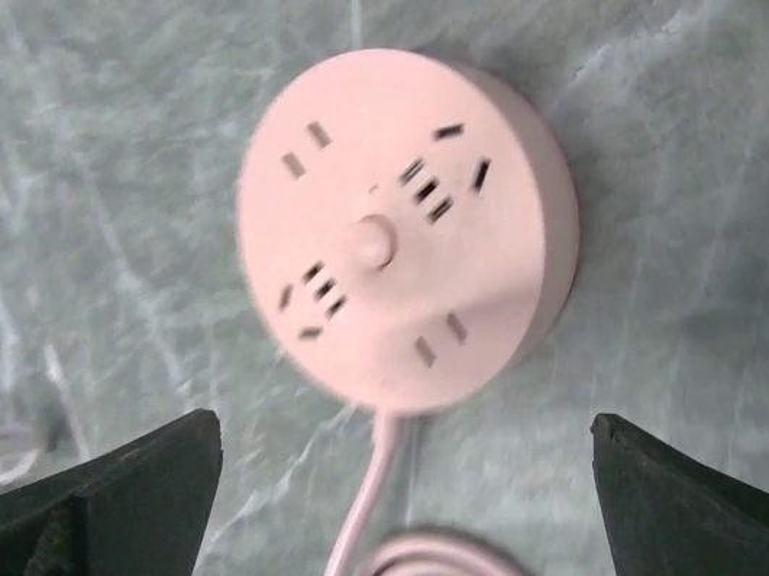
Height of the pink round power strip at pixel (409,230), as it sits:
0.03 meters
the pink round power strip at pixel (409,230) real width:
0.10 meters
